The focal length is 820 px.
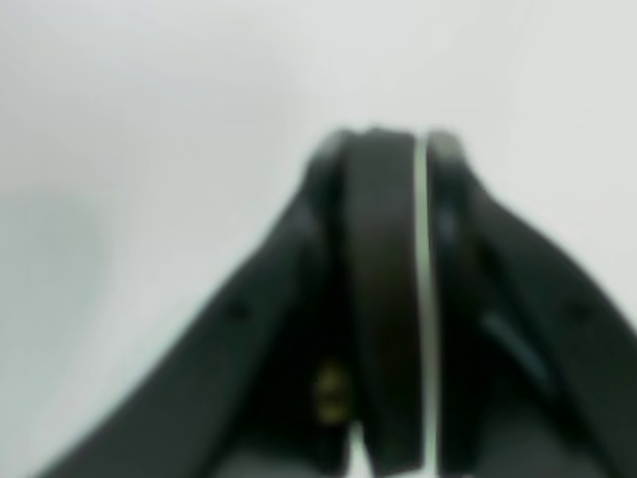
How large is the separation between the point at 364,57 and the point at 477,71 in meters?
0.026

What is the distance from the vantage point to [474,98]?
7.20 inches

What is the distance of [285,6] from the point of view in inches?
7.48

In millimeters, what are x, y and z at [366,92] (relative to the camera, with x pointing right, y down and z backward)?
(12, -33, -187)

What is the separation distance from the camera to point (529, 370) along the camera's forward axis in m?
0.077

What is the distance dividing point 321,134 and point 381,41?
0.025 meters

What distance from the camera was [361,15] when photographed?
0.615 ft

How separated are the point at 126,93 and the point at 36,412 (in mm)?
76

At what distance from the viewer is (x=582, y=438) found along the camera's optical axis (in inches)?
2.62

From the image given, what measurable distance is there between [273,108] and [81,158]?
45mm

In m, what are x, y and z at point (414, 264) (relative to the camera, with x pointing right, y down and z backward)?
(0.011, 0.003, -0.092)

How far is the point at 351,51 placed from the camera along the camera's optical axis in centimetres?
18.7

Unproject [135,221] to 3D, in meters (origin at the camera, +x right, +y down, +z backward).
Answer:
(-0.041, -0.004, -0.194)

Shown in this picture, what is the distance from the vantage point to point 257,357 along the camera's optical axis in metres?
0.079

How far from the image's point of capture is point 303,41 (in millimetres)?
189

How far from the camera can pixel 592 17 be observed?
0.588 ft

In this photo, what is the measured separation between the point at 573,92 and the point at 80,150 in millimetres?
113

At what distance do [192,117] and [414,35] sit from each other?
2.12 inches
